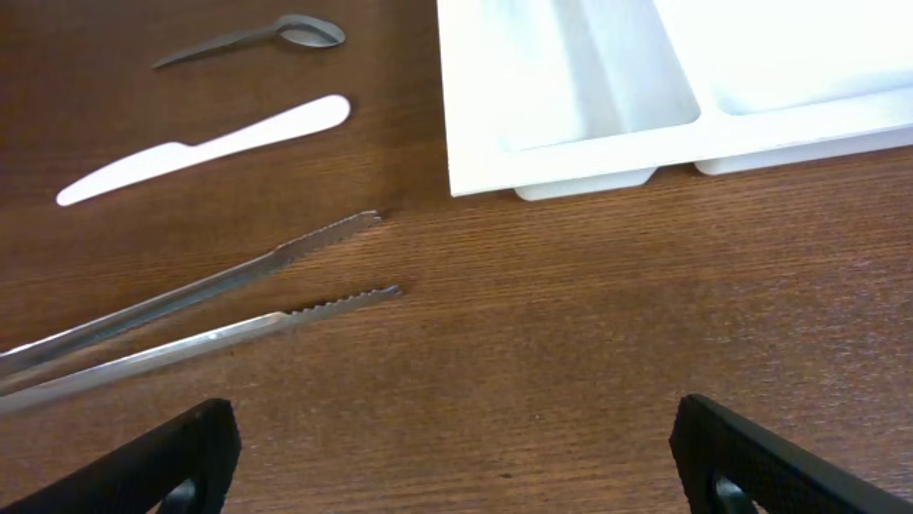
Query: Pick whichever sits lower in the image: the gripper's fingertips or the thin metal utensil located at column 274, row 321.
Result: In the image, the gripper's fingertips appear lower than the thin metal utensil located at column 274, row 321.
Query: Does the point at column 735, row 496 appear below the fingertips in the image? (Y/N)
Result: Y.
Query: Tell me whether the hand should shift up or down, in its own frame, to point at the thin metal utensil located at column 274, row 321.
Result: To aim directly at the thin metal utensil located at column 274, row 321, the end effector must shift, in its own frame, down.
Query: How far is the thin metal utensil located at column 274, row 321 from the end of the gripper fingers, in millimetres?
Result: It measures 134 mm.
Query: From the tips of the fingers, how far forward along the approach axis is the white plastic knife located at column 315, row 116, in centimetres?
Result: I'd say 19.3 cm.
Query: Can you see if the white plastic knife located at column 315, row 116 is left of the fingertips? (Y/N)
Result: Y.
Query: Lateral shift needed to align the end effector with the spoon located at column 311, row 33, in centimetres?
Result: Roughly 9.2 cm to the left for the spoon located at column 311, row 33.
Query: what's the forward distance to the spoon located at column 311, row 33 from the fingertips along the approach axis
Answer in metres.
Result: It's 0.250 m.
